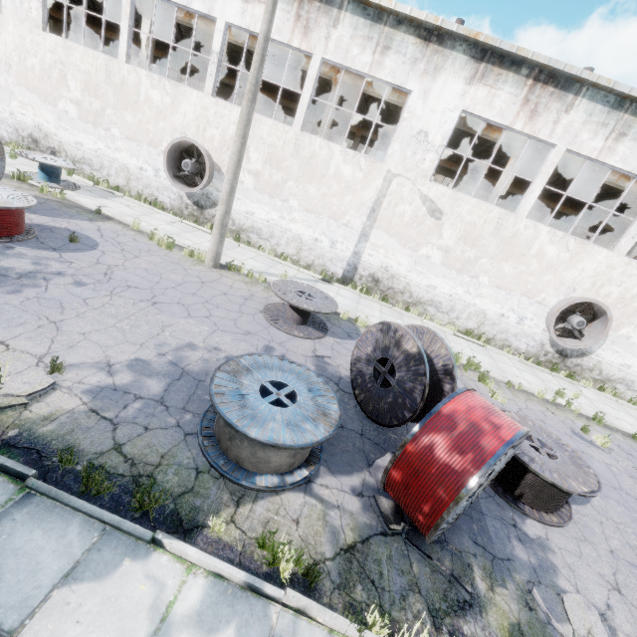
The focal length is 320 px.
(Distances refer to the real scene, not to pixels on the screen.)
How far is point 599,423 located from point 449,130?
11763 mm

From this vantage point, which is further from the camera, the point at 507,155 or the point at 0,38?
the point at 507,155

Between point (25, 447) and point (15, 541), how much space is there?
118 centimetres

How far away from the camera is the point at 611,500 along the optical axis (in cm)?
713

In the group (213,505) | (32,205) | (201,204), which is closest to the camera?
(213,505)

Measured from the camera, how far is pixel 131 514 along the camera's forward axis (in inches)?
142

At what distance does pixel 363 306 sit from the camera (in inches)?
525

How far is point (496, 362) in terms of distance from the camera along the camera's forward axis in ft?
42.0

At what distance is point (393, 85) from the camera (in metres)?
12.3

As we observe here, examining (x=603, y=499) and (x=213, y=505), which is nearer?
(x=213, y=505)

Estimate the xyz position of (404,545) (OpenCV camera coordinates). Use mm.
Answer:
(1193, 3152, 4414)

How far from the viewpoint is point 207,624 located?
3.01 meters

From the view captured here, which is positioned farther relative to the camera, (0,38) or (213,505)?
(0,38)

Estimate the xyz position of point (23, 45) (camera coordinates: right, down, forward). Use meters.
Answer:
(-13.21, -12.23, 14.26)

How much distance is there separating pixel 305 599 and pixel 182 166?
15.6 m

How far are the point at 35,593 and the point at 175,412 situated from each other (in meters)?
2.48

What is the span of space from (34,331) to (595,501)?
11629 millimetres

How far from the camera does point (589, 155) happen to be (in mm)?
11703

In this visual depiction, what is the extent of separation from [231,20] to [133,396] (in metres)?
14.9

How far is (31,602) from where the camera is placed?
2.70 meters

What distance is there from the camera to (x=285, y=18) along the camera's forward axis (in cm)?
1209

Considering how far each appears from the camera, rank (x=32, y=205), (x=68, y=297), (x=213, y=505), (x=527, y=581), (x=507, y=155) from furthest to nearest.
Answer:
(x=507, y=155) → (x=32, y=205) → (x=68, y=297) → (x=527, y=581) → (x=213, y=505)

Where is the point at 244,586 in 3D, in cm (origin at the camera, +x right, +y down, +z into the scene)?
(-78, 282, 335)
